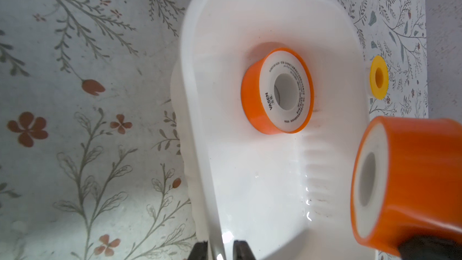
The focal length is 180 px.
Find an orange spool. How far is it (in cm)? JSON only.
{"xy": [418, 191], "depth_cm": 7.2}
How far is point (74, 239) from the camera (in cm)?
11.4
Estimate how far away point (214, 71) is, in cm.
15.4
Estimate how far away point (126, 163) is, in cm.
12.7
